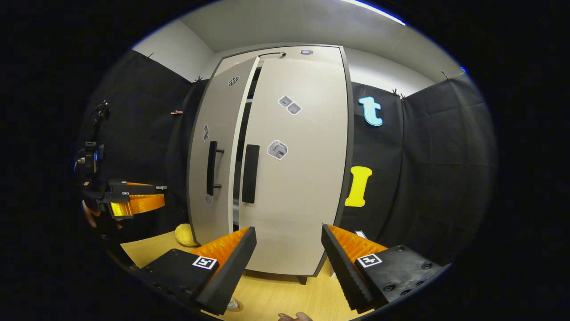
- the spot at pixel 388,180 depth (inches): 34
- the spot at pixel 296,236 distance from lens (inches): 14
- camera depth of the spot at pixel 287,91 (inches): 14
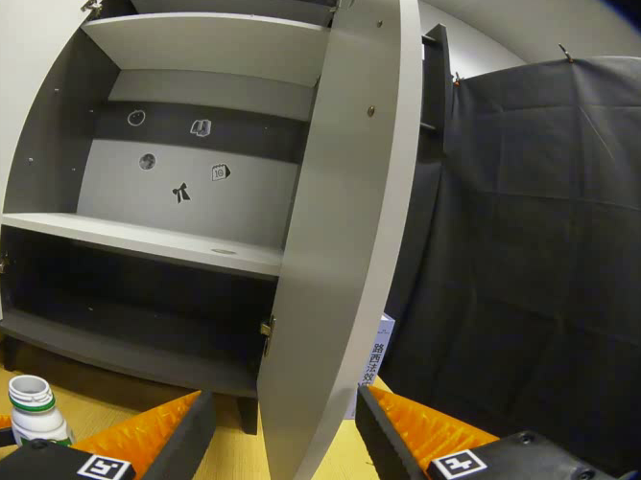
- the spot at pixel 122,207 depth (inches): 21
- the spot at pixel 257,184 distance from lens (inches): 24
- camera depth of the spot at pixel 508,419 (inches): 27
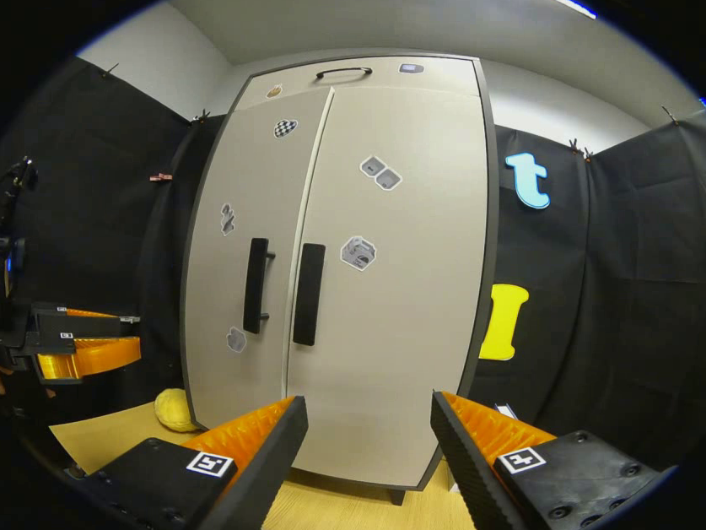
- the spot at pixel 265,110 depth (inches): 18
- the spot at pixel 342,452 distance from lens (inches): 14
- camera depth of the spot at pixel 595,263 (inches): 29
